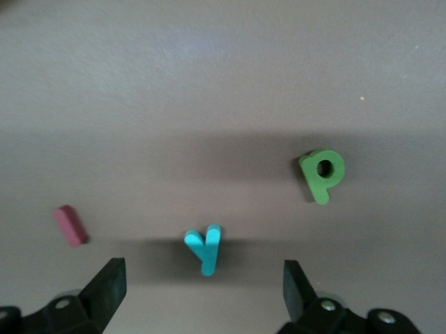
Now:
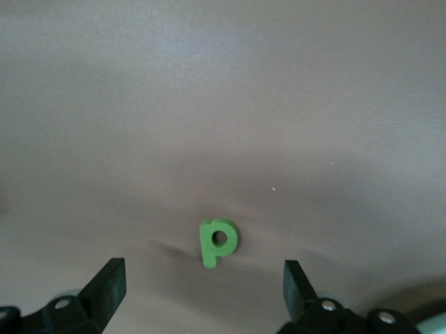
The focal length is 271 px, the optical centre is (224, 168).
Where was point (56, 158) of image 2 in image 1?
[130, 150]
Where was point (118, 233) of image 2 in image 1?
[216, 205]
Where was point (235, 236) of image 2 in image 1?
[341, 161]
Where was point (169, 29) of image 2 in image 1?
out of view
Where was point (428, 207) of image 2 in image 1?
out of view
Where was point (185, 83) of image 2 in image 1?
[238, 20]
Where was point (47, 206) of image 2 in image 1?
[136, 204]
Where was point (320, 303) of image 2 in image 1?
on the gripper
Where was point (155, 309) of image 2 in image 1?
[277, 271]
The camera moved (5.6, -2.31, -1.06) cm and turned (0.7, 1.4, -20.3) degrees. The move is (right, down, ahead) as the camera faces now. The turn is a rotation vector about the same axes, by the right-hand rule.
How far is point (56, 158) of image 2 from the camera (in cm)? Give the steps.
Same point in image 1: (130, 150)
Lens distortion: small
Corrected for the turn = (130, 150) rotated by (-0.7, -1.4, 20.3) degrees = (134, 120)
Shift in x = 134 - 56 = 78 px
Pixels from centre = 134 - 224 = -90 px
Depth = (focal length · move right - pixels from centre · move ahead) / shift = (271 · 5.6 - (-90) · (-1.06)) / 78 = (1517.6 - 95.4) / 78 = 1422.2 / 78 = 18.2 cm
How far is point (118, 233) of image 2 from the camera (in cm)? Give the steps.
Same point in image 1: (216, 205)
Lens distortion: small
Corrected for the turn = (216, 205) rotated by (-0.7, -1.4, 20.3) degrees = (197, 202)
Shift in x = 197 - 118 = 79 px
Pixels from centre = 197 - 224 = -27 px
Depth = (focal length · move right - pixels from centre · move ahead) / shift = (271 · 5.6 - (-27) · (-1.06)) / 79 = (1517.6 - 28.62) / 79 = 1488.98 / 79 = 18.8 cm
